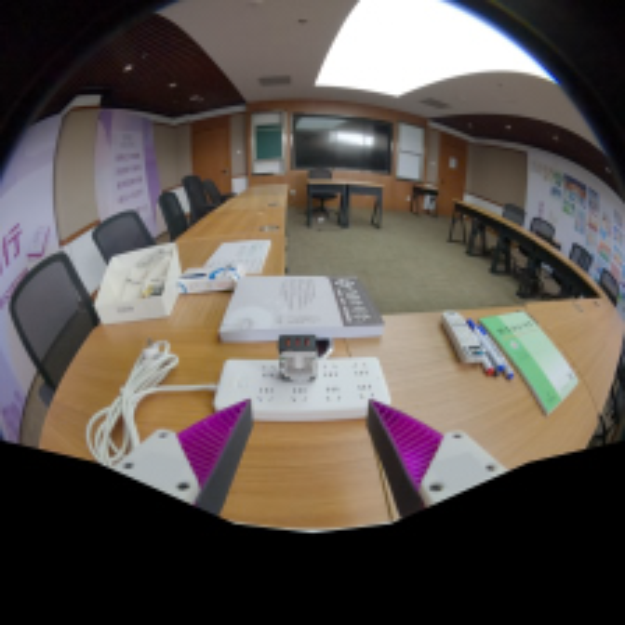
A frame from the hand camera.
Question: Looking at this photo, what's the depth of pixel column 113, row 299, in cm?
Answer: roughly 46.4 cm

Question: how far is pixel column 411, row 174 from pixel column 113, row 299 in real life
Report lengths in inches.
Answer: roughly 247.4 in

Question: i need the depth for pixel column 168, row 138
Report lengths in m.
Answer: roughly 3.453 m

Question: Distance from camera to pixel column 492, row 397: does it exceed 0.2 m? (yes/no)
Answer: yes

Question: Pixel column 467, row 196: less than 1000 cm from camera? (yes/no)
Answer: yes

